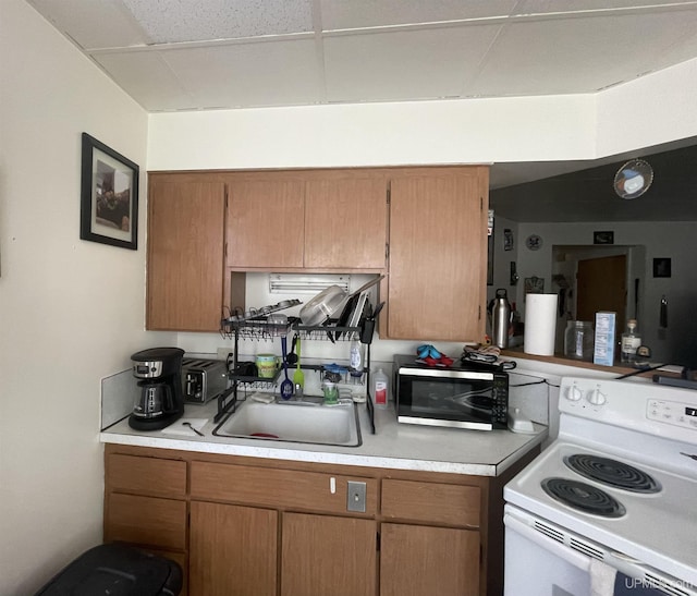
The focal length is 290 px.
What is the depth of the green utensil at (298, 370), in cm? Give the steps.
Edge pixels: (298, 337), (298, 389)
Actual size ≈ 30.4 cm
Size in the image = 389 − 337 = 52 px
Depth = focal length × actual size / size in the image = 290 × 30.4 / 52 = 169.5 cm
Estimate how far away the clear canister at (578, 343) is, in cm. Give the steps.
Edge pixels: (578, 320), (578, 360)
Actual size ≈ 21.1 cm
Size in the image = 360 − 320 = 40 px
Depth = focal length × actual size / size in the image = 290 × 21.1 / 40 = 153.0 cm
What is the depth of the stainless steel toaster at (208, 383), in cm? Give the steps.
Edge pixels: (204, 358), (204, 403)
Actual size ≈ 24.5 cm
Size in the image = 403 − 358 = 45 px
Depth = focal length × actual size / size in the image = 290 × 24.5 / 45 = 157.9 cm
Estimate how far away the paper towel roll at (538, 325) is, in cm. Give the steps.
Edge pixels: (541, 293), (539, 356)
Actual size ≈ 32.4 cm
Size in the image = √((541 − 539)² + (356 − 293)²) = 63 px
Depth = focal length × actual size / size in the image = 290 × 32.4 / 63 = 149.1 cm
